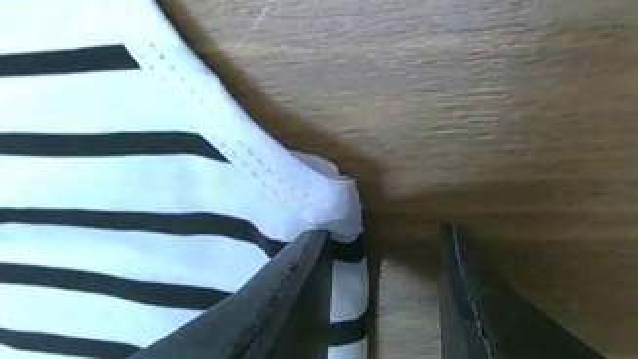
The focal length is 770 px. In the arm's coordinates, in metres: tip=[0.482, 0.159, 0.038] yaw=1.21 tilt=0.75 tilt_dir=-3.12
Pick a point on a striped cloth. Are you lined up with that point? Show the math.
Striped cloth: at (26, 184)
Going straight down, the gripper lands at: (390, 239)
Offset right in the picture ≈ -0.086 m
Offset up in the picture ≈ 0.007 m
Picture right, in the arm's axes = (cos(yaw), sin(yaw)) = (cos(1.21), sin(1.21)) = (0.353, 0.936)
Picture up, in the arm's axes = (-sin(yaw), cos(yaw)) = (-0.936, 0.353)
Move = offset right × picture right + offset up × picture up = -0.086 × (0.353, 0.936) + 0.007 × (-0.936, 0.353) = (-0.037, -0.078) m
Goal = tip + move = (0.482, 0.159) + (-0.037, -0.078) = (0.445, 0.081) m
Length of the move = √((-0.037)² + (-0.078)²) = 0.086 m
Lined up (within 0.02 m)? 0.086 ≥ 0.02, so no
